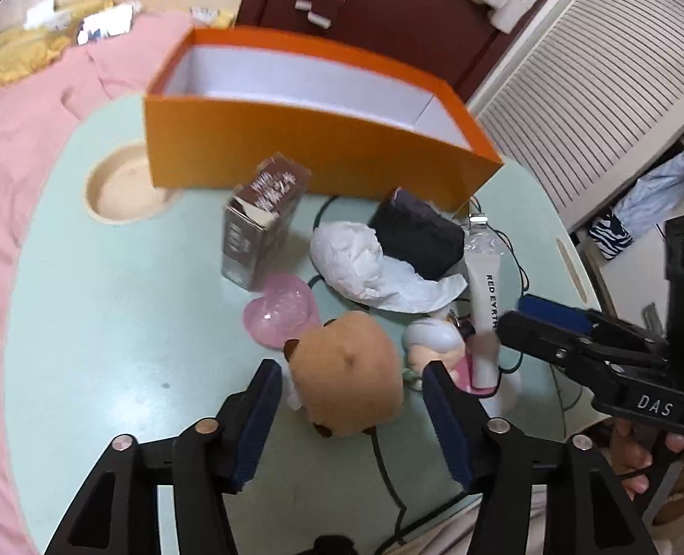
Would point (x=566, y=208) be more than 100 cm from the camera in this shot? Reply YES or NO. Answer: NO
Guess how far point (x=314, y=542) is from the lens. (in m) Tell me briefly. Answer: Looking through the camera, point (x=314, y=542) is about 0.103 m away.
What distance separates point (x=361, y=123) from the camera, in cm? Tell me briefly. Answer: From the lens, point (x=361, y=123) is about 15.1 cm away.
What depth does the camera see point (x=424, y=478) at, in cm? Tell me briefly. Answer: The camera sees point (x=424, y=478) at a depth of 13.7 cm.
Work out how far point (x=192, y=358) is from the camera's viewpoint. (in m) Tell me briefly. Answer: The camera sees point (x=192, y=358) at a depth of 0.131 m.
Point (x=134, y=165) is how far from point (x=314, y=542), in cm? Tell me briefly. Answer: The direct distance between point (x=314, y=542) and point (x=134, y=165) works out to 26.4 cm.
